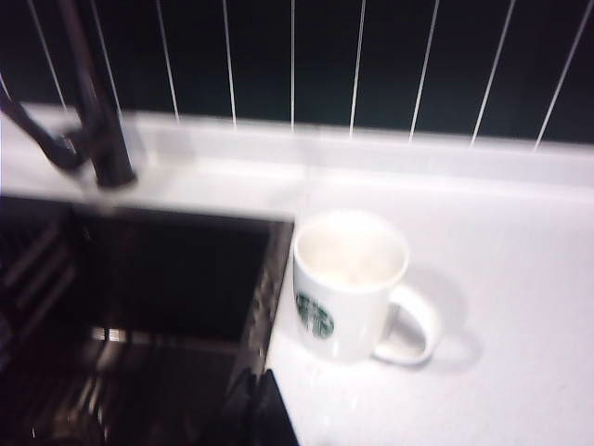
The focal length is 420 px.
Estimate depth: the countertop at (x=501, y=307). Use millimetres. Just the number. 393
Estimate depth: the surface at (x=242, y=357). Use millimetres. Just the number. 340
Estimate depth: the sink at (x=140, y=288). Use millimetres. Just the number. 535
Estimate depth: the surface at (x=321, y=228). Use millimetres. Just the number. 334
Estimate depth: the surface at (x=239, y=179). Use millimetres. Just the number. 556
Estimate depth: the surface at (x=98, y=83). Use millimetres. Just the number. 467
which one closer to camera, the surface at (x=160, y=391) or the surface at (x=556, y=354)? surface at (x=556, y=354)
